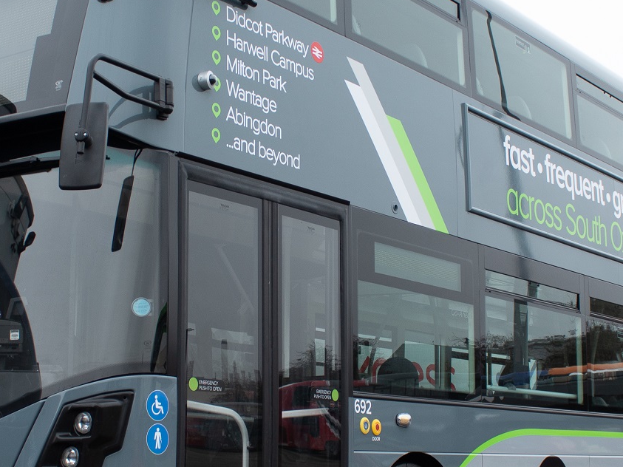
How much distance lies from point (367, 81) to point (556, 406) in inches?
133

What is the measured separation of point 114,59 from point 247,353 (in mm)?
1730

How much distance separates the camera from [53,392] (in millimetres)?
5343

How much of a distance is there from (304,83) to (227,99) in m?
0.80

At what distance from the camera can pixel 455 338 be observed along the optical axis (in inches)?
318

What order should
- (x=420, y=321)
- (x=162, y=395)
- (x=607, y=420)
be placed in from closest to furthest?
(x=162, y=395), (x=420, y=321), (x=607, y=420)

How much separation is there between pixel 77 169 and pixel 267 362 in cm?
175

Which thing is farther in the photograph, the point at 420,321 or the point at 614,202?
the point at 614,202

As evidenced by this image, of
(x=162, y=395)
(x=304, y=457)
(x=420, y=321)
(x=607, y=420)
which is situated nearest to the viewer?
(x=162, y=395)

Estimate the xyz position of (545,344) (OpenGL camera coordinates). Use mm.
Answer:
(1915, -910, -9194)

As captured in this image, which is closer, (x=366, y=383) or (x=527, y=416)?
(x=366, y=383)

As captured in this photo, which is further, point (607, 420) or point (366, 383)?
point (607, 420)

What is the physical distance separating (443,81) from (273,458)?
11.5 feet

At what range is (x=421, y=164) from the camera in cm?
795

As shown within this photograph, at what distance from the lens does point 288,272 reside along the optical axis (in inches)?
257

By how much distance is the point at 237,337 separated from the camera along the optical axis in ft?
19.8

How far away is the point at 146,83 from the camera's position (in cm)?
579

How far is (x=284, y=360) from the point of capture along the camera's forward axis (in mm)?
6369

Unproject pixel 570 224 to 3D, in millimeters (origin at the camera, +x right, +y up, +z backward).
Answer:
(2252, 81, -9792)

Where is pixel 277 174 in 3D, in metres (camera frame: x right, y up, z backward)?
(-0.20, 0.34, -6.53)

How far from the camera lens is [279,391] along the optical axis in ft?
20.6

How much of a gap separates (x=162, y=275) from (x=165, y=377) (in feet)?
1.64

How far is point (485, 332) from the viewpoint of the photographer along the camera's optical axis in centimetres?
843
